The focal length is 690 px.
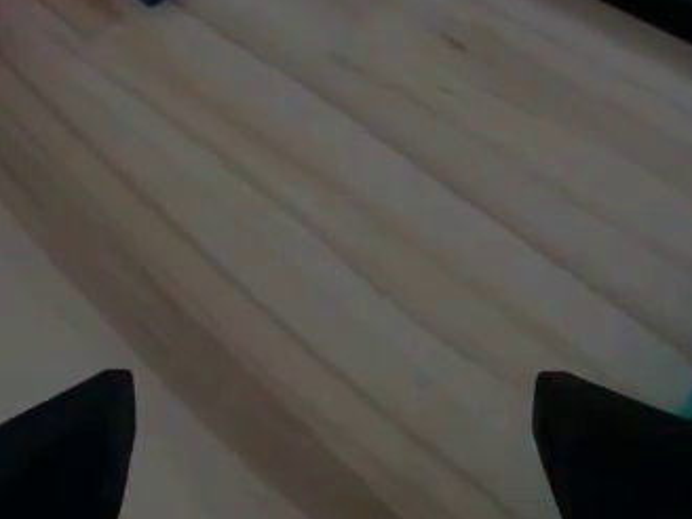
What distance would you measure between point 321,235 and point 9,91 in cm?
19.2

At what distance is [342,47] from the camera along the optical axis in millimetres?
346

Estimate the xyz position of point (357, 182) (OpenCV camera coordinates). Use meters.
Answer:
(0.004, -0.034, 0.307)

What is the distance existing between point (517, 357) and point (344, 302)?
69 millimetres

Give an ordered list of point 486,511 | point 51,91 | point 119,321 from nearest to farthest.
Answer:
point 486,511, point 119,321, point 51,91

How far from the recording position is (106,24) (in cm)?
36.6

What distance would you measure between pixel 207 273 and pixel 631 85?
20.7cm

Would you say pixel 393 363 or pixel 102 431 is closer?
pixel 102 431

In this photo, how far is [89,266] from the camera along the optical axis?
0.964ft

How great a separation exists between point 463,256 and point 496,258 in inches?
0.52

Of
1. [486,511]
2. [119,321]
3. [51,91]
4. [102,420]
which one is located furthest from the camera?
[51,91]

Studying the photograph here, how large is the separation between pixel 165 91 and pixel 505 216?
0.176 metres

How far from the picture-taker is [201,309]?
0.281 m

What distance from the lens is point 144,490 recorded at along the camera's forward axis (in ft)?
0.809

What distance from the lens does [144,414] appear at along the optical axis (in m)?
0.260

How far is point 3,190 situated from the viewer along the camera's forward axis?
0.316m

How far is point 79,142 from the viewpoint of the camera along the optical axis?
32.8 cm

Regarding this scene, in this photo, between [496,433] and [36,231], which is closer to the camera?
[496,433]

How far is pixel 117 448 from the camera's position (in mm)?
92

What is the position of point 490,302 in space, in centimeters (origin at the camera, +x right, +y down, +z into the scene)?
(5.6, 1.7, 27.6)

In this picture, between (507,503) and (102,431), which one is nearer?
(102,431)

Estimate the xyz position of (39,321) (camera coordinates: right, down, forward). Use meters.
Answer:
(-0.132, 0.027, 0.282)

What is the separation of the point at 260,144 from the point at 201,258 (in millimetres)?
64
